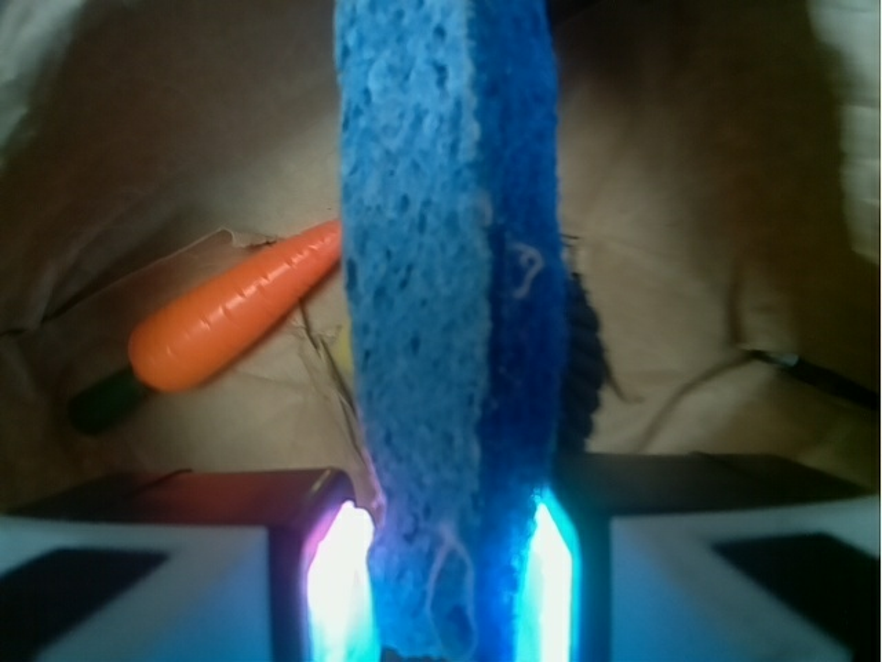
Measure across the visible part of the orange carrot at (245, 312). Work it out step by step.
Physical span ≈ 2.4 cm
Opposite edges: (221, 275), (261, 335)
Apparent span = sqrt((261 - 221)^2 + (335 - 275)^2) = 72 px
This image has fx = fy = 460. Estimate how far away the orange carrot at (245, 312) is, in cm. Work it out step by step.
Depth = focal length * physical span / apparent span = 460 * 2.4 / 72 = 15.3 cm
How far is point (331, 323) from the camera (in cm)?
17.4
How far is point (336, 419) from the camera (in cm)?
18.0
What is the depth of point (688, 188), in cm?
17.0
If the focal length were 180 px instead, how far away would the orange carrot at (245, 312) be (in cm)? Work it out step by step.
Depth = focal length * physical span / apparent span = 180 * 2.4 / 72 = 6.0 cm
